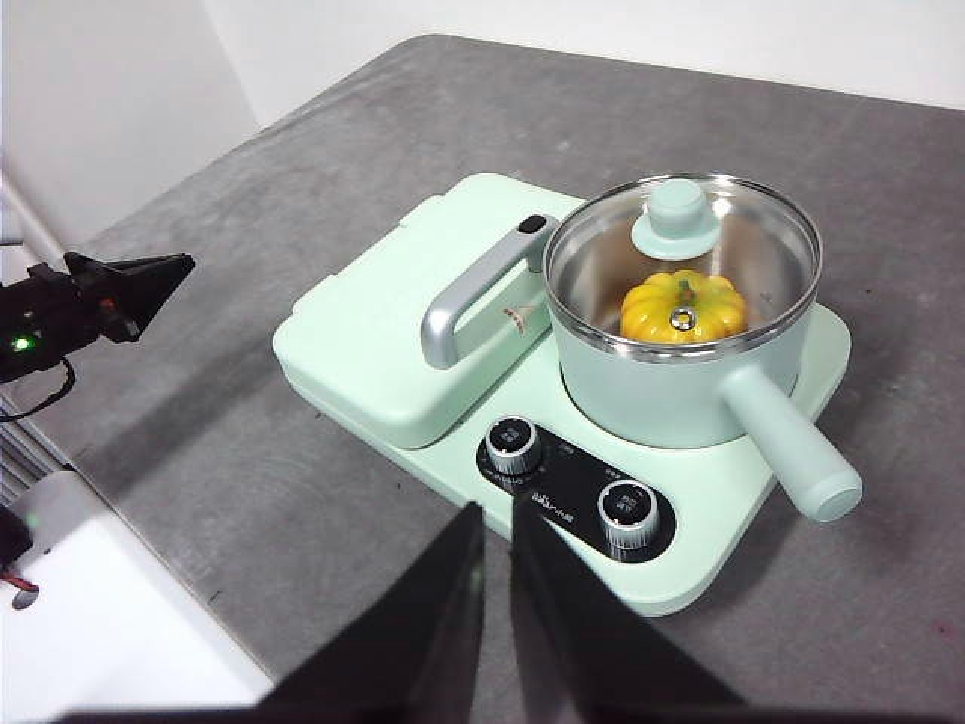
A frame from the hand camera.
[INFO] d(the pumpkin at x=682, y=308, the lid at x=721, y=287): 6 centimetres
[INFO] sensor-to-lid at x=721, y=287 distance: 43 centimetres
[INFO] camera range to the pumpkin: 38 centimetres
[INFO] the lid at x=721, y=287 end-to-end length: 15 centimetres
